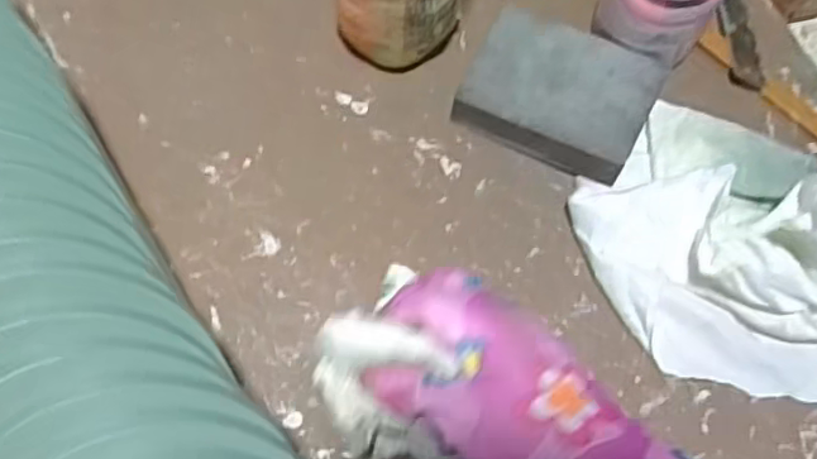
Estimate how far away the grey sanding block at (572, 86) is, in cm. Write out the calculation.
Opposite edges: (475, 52), (642, 128)
Physical span ≈ 10.2 cm
Apparent span = √((642 - 475)² + (128 - 52)²) = 183 px
Focal length ≈ 730 px
Distance = focal length × physical span / apparent span = 730 × 10.2 / 183 = 40.7 cm
